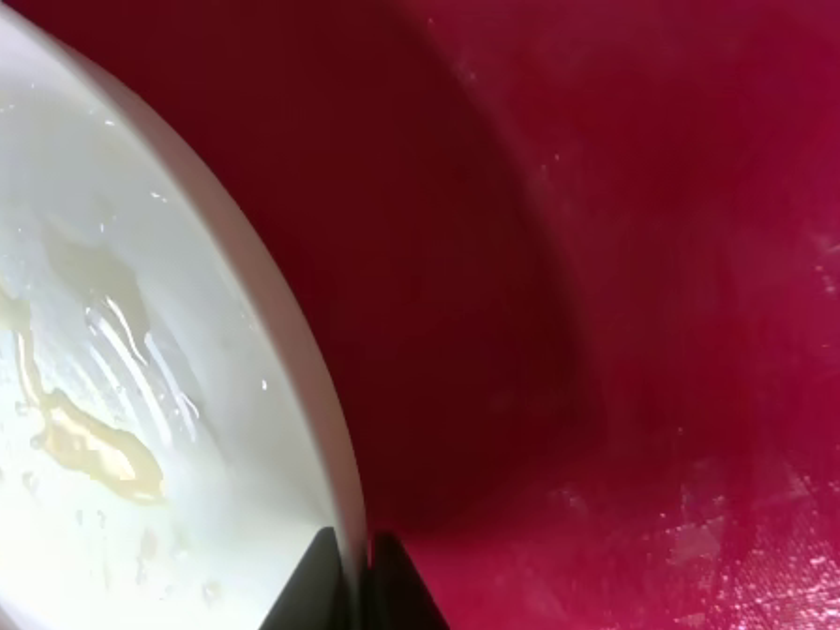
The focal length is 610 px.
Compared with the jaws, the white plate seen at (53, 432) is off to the left.
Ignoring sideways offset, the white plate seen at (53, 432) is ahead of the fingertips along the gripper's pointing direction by 4.0 cm.
